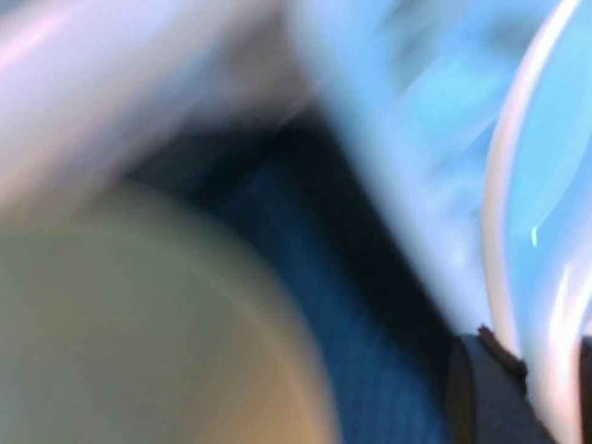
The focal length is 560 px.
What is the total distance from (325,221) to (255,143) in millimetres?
58

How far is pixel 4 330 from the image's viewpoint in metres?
0.263

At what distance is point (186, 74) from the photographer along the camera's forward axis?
30.4 cm

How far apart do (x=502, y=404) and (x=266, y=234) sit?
0.750 feet

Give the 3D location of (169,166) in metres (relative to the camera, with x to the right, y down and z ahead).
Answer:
(-0.066, -0.029, 0.295)

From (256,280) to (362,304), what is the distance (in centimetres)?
6.2

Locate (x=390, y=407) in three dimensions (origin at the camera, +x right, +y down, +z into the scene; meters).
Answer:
(0.053, 0.104, 0.312)

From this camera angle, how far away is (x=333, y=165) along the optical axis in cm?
31.3

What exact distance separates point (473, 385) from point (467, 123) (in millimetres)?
209

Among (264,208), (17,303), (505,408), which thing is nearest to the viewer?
(505,408)

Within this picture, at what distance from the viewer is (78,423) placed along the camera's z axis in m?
0.270

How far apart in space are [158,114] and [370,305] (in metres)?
0.155

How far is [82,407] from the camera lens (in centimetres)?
27.0

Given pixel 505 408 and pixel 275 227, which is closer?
pixel 505 408

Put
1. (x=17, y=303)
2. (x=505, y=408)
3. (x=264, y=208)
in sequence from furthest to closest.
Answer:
(x=264, y=208)
(x=17, y=303)
(x=505, y=408)

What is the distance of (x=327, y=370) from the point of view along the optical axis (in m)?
0.308

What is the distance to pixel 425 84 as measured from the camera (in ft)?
0.897

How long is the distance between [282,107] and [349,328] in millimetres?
129

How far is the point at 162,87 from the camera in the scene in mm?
299

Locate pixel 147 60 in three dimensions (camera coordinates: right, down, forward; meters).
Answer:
(-0.073, -0.079, 0.282)

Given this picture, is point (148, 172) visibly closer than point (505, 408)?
No

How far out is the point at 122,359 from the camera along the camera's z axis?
10.72 inches

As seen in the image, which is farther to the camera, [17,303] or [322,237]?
[322,237]
